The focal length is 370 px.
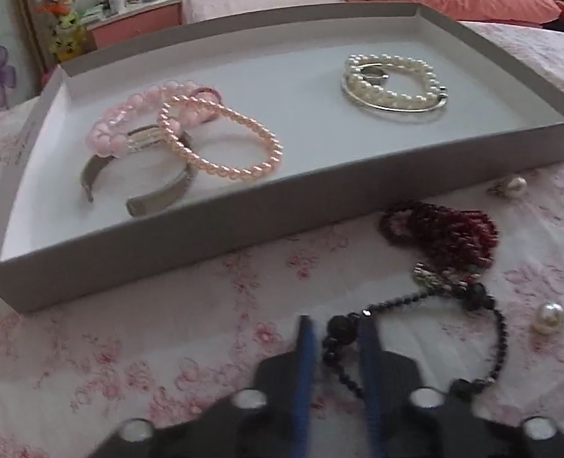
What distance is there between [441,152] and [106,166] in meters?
0.178

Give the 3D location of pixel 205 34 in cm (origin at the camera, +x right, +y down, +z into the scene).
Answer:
(-6.7, -15.7, 26.9)

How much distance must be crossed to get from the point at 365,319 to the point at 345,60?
223 millimetres

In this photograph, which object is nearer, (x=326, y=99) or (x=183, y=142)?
(x=183, y=142)

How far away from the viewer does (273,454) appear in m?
0.066

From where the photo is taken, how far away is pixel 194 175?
186 millimetres

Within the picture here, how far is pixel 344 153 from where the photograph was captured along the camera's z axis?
0.191m

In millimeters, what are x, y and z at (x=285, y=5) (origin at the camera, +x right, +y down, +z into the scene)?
(-14, -867, 1265)

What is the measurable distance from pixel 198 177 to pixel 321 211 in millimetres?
71

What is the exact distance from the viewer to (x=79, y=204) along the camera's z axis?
18.1 cm

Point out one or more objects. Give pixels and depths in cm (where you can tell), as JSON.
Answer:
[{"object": "dark red bead strand", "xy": [441, 230]}, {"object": "black bead necklace", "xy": [460, 320]}, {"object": "metal cuff", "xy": [138, 194], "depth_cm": 18.1}, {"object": "shallow grey tray", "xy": [272, 230], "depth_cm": 15.0}, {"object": "pink bead bracelet", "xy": [217, 140]}]

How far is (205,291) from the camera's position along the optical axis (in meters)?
0.145

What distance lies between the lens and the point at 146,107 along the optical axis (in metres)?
0.231

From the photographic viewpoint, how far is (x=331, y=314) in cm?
13.4

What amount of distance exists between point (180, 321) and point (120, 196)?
82 mm

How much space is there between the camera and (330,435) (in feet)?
0.344

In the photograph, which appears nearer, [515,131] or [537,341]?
[537,341]

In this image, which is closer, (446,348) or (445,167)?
(446,348)
